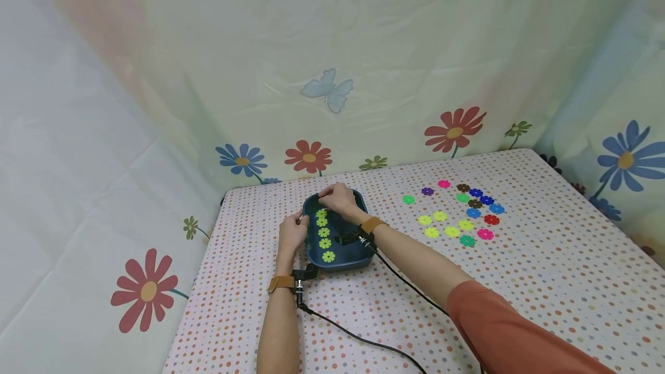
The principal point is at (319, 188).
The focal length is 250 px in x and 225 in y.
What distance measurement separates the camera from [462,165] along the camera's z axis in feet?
2.488

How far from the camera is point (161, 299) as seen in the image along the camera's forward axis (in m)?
0.551

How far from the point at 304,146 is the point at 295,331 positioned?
51.5 cm

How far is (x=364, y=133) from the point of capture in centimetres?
71.0

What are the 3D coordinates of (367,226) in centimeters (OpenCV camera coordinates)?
(9.6, 8.4, 49.1)

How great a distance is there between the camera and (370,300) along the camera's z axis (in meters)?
0.532

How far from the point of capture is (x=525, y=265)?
52.1 cm

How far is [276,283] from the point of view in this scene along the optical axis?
0.495 metres

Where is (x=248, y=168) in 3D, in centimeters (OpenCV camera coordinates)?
(-23.4, -6.9, 81.3)

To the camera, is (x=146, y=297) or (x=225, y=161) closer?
(x=146, y=297)

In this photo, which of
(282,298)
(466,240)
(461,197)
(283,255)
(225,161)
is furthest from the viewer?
(225,161)

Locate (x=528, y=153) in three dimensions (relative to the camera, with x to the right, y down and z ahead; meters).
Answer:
(0.632, -0.114, 0.747)

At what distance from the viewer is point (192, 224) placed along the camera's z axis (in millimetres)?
702

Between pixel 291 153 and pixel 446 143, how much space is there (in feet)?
1.527

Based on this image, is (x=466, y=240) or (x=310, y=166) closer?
(x=466, y=240)

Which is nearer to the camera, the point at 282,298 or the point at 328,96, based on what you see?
the point at 282,298

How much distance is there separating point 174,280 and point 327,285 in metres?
0.373

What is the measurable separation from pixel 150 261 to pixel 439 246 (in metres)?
0.662

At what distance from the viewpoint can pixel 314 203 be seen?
0.734 m

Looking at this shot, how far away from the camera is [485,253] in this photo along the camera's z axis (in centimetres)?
55.5

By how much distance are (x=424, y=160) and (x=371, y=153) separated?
7.01 inches

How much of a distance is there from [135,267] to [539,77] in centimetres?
102.7

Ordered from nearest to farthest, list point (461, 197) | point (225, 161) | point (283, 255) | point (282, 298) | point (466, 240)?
point (282, 298) → point (283, 255) → point (466, 240) → point (461, 197) → point (225, 161)
